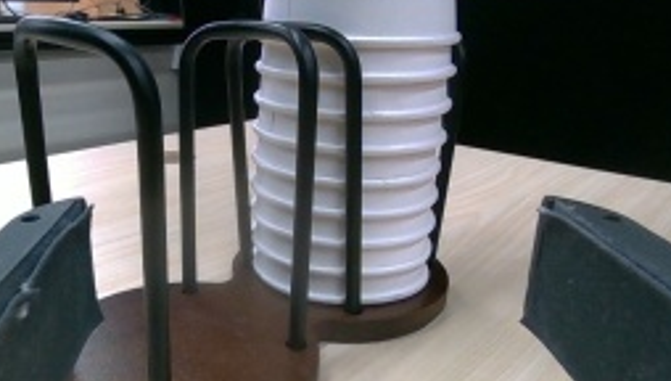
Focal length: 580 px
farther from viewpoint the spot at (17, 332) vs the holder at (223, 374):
the holder at (223, 374)
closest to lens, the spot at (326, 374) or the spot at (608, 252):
the spot at (608, 252)
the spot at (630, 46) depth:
759 millimetres
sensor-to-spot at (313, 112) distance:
196 millimetres
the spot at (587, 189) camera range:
486 millimetres
